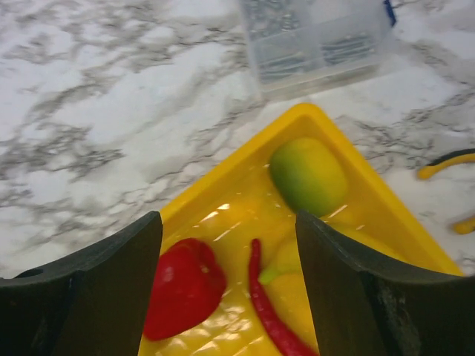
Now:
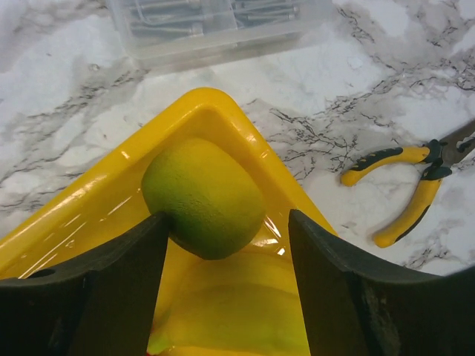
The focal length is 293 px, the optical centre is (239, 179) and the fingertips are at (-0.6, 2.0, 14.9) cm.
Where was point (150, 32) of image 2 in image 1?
[271, 76]
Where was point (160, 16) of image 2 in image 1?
[278, 66]
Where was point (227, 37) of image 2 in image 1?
[320, 73]
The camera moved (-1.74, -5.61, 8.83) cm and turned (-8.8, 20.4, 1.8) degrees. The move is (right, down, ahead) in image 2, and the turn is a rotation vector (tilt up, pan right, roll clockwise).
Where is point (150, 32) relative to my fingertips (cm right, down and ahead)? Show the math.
Match in image 1: (271, 76)
Lens distortion: small, but the shift is too small to rely on once the turn is undone
Depth ≈ 19.7 cm
Right of the camera ≈ -6.1 cm
Down from the camera ≈ -10.1 cm
From the fingertips = (right, down, depth) - fingertips = (-6.1, -10.1, 19.7) - (-0.6, 2.0, 14.9) = (-5.5, -12.1, 4.8) cm
Between the fingers? no
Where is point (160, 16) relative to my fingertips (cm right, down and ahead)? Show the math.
Match in image 1: (278, 66)
Lens distortion: small
Without the rotation = (278, 66) rotated by (8.8, -20.4, -1.8) degrees = (166, 8)
Parallax in y = 8 - 16 = -8 px, too small to triangulate
Depth ≈ 19.7 cm
Right of the camera ≈ -5.4 cm
Down from the camera ≈ -11.1 cm
From the fingertips = (right, down, depth) - fingertips = (-5.4, -11.1, 19.7) - (-0.6, 2.0, 14.9) = (-4.8, -13.1, 4.8) cm
Between the fingers? no
